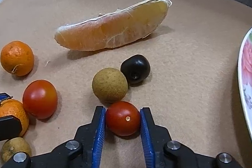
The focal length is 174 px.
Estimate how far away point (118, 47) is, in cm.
17.1
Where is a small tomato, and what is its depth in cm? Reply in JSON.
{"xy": [122, 118], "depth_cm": 10.8}
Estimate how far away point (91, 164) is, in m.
0.069
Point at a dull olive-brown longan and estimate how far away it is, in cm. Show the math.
Pixel: (109, 85)
Endpoints: (93, 91), (126, 79)
Apparent size = sqrt((126 - 93)**2 + (91 - 79)**2) = 35 px
Physical size ~ 2.6 cm
Depth = focal length * physical size / apparent size = 174 * 2.6 / 35 = 12.9 cm
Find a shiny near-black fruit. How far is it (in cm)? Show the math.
Pixel: (136, 69)
Endpoints: (129, 57), (143, 81)
Apparent size = sqrt((143 - 129)**2 + (81 - 57)**2) = 28 px
Physical size ~ 2.1 cm
Depth = focal length * physical size / apparent size = 174 * 2.1 / 28 = 13.1 cm
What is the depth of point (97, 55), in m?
0.169
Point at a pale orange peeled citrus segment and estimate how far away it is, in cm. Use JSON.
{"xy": [111, 31], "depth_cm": 15.8}
